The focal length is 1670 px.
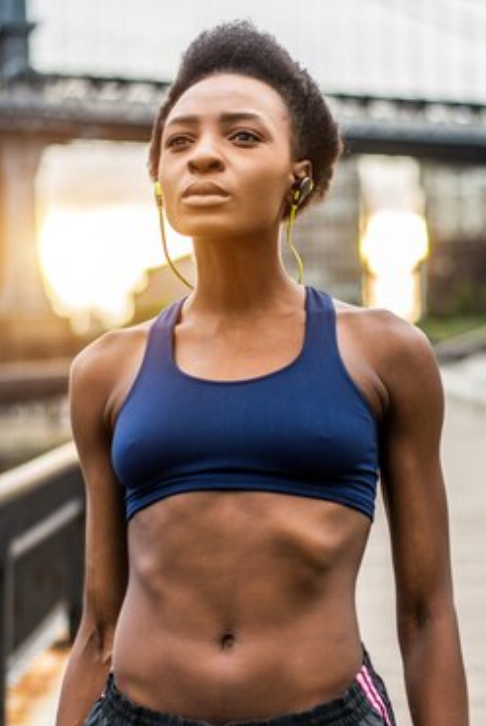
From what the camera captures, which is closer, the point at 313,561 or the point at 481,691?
the point at 313,561

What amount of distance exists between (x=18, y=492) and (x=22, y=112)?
48.7 meters

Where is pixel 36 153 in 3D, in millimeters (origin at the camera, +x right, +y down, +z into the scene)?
(-6411, -6503, 52180)

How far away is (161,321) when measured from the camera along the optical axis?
165 centimetres

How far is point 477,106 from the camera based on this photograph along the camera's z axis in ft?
210

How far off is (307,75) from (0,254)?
4702cm

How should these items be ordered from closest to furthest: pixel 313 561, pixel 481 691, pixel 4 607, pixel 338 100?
pixel 313 561, pixel 4 607, pixel 481 691, pixel 338 100

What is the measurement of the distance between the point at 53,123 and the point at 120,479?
51.7 m

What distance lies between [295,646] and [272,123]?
493 mm

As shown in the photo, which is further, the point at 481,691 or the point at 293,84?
the point at 481,691

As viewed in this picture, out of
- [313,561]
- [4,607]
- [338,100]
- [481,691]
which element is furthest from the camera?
[338,100]

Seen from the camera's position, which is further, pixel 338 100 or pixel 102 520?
pixel 338 100

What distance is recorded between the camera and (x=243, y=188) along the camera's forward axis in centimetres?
157

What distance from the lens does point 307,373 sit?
5.07 feet

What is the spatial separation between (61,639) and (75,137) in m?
47.9

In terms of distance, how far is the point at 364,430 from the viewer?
1545 millimetres

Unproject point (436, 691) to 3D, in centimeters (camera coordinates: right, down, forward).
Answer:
(18, 31, 159)

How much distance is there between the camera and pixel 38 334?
150 feet

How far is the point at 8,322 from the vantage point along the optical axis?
1791 inches

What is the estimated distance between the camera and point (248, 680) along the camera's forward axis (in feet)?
4.97

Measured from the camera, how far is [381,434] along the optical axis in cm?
162

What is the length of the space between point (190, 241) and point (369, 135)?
5448 centimetres

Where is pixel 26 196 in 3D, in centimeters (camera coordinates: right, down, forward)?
(-646, -498, 5020)
